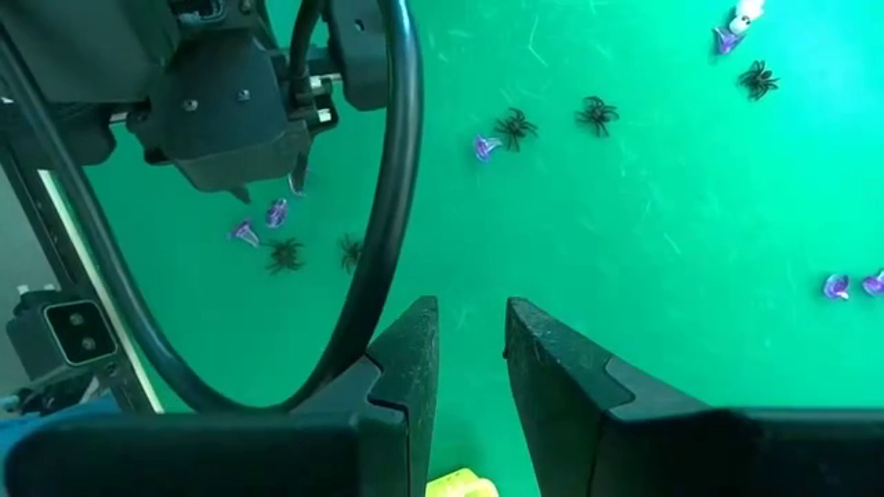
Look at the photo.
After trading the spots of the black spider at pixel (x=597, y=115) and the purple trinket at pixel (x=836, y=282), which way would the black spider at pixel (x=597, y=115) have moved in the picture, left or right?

right

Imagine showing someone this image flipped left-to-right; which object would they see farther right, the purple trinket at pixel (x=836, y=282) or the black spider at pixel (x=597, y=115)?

the black spider

